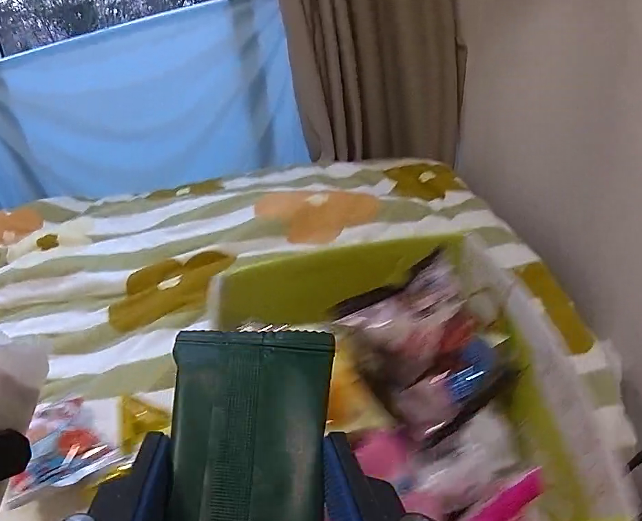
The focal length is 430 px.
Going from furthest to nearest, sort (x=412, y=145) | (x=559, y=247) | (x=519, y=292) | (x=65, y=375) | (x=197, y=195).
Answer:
(x=412, y=145)
(x=197, y=195)
(x=559, y=247)
(x=65, y=375)
(x=519, y=292)

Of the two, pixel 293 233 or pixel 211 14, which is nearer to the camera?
pixel 293 233

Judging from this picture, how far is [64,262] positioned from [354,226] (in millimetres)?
737

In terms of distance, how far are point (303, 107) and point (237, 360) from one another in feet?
4.566

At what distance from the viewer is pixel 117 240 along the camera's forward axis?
1.022 metres

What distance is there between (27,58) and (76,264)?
36.40 inches

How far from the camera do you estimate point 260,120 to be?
5.056 ft

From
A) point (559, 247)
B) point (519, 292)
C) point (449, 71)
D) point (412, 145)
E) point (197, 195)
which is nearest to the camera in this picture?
point (519, 292)

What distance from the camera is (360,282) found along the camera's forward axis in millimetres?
426

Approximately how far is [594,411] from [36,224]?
1416 millimetres

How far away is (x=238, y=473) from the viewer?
94mm

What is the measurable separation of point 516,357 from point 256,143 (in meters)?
1.415

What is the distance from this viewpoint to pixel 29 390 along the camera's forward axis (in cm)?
12.5

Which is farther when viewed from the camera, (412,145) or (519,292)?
(412,145)

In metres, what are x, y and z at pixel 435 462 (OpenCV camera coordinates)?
(0.082, 0.131, 0.257)

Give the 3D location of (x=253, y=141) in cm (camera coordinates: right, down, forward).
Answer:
(-24.4, -46.3, 157.5)

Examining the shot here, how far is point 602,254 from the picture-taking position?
0.853m

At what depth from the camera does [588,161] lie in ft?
2.810

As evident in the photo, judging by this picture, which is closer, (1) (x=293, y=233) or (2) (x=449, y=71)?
(1) (x=293, y=233)

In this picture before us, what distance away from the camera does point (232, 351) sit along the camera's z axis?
0.112 m

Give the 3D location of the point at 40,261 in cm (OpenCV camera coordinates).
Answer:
(-73.0, -2.3, 94.4)

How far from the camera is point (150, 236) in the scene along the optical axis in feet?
3.366

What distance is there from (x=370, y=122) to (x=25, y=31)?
4.323 feet
